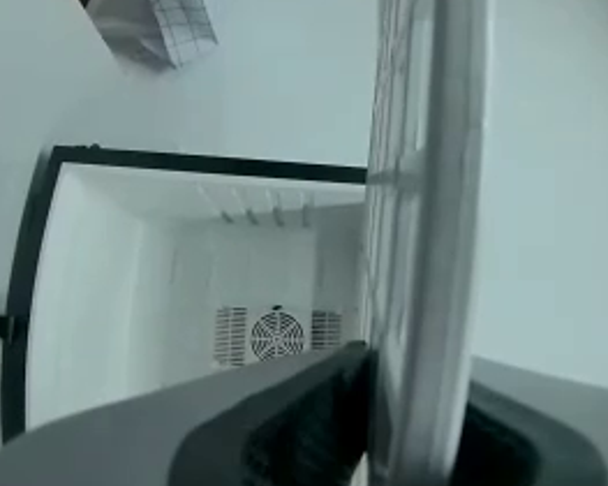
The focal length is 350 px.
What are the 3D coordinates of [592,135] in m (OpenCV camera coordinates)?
(1.142, -0.390, 1.049)

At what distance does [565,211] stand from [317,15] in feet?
3.867

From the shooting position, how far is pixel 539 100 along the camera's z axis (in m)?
1.068

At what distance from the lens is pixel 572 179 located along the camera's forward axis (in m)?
1.018

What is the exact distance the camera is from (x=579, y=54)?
43.91 inches

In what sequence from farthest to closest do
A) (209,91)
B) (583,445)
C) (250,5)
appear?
(250,5) → (209,91) → (583,445)

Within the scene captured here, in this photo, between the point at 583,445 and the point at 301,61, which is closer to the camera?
the point at 583,445

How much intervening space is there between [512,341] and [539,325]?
11.3cm

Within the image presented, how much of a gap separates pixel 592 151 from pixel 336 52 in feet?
3.547

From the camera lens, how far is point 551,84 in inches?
42.65

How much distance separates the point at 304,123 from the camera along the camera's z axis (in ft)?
3.425

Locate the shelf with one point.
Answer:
(433,19)

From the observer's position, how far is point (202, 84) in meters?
0.952

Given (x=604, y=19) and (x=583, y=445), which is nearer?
(x=583, y=445)

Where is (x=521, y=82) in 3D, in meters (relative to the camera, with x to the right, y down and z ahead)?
(0.829, -0.603, 1.078)

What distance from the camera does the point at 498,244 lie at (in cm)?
98.0

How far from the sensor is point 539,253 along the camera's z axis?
0.975 meters

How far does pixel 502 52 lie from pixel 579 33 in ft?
1.825
